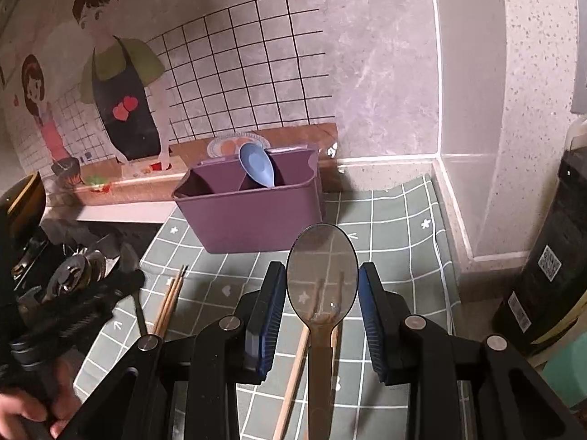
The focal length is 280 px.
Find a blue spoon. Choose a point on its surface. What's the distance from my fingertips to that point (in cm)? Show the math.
Where the fingertips would meet: at (324, 274), depth ≈ 12.9 cm
Blue spoon: at (256, 163), depth ≈ 35.7 cm
Forward = object depth − fingertip depth = 35.7 − 12.9 = 22.8 cm
Right of the fingertips ≈ -8.7 cm
Down from the fingertips ≈ -8.3 cm
Straight-line distance = √(forward² + right² + down²) = √(22.8² + (-8.7)² + (-8.3)²) = 25.8 cm
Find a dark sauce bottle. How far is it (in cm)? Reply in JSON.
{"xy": [535, 308], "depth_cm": 15.5}
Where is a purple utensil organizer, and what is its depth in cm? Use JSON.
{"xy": [231, 212], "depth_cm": 32.6}
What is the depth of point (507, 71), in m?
0.136
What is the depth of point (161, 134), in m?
0.441
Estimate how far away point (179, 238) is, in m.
0.415
